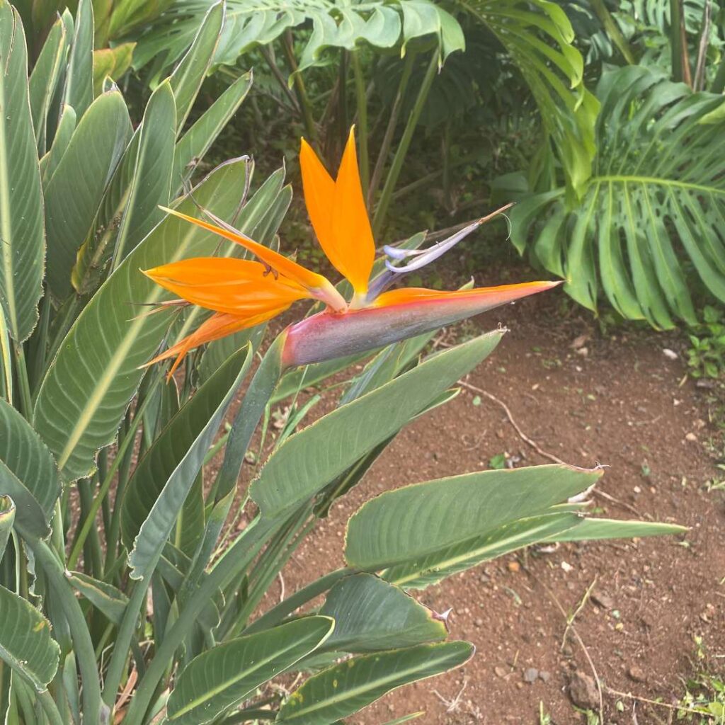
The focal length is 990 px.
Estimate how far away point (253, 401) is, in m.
0.663
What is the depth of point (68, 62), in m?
0.862
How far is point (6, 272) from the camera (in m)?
0.697
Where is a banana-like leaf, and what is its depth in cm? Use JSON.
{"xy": [121, 335], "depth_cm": 68.8}
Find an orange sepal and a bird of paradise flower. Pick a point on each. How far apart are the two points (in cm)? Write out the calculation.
Orange sepal: at (274, 262), depth ≈ 59.9 cm
Bird of paradise flower: at (295, 282), depth ≈ 61.7 cm
Gap in the image plane ≈ 1.6 cm
Depth gap = 61.7 - 59.9 = 1.8 cm
Straight-line distance = sqrt(gap in the image plane^2 + depth gap^2) = sqrt(1.6^2 + 1.8^2) = 2.4 cm
